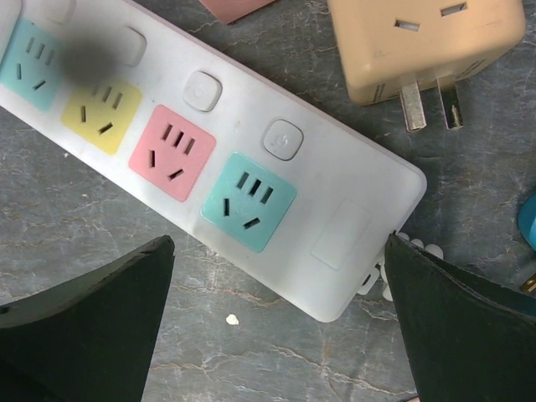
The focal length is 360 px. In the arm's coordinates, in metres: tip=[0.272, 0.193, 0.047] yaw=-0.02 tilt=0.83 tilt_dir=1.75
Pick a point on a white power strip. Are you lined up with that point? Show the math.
White power strip: at (286, 192)
Going straight down, the gripper lands at: (282, 240)
Offset right in the picture: about 0.003 m
Offset up in the picture: about 0.021 m
Picture right, in the arm's axes = (cos(yaw), sin(yaw)) = (cos(-0.02), sin(-0.02)) = (1.000, -0.020)
Picture up, in the arm's axes = (-sin(yaw), cos(yaw)) = (0.020, 1.000)
Move = offset right * picture right + offset up * picture up = 0.003 * (1.000, -0.020) + 0.021 * (0.020, 1.000) = (0.003, 0.021) m
New position = tip + move = (0.272, 0.193) + (0.003, 0.021) = (0.275, 0.214) m
Length of the move = sqrt(0.003^2 + 0.021^2) = 0.021 m
Lined up (within 0.02 m)? 0.021 >= 0.02, so no
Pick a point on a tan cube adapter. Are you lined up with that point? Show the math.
Tan cube adapter: at (417, 45)
Going straight down, the gripper lands at: (282, 240)
Offset right in the picture: about 0.051 m
Offset up in the picture: about 0.069 m
Picture right, in the arm's axes = (cos(yaw), sin(yaw)) = (cos(-0.02), sin(-0.02)) = (1.000, -0.020)
Picture up, in the arm's axes = (-sin(yaw), cos(yaw)) = (0.020, 1.000)
Move = offset right * picture right + offset up * picture up = 0.051 * (1.000, -0.020) + 0.069 * (0.020, 1.000) = (0.052, 0.068) m
New position = tip + move = (0.272, 0.193) + (0.052, 0.068) = (0.324, 0.261) m
Length of the move = sqrt(0.052^2 + 0.068^2) = 0.086 m
Lined up (within 0.02 m)? 0.086 >= 0.02, so no
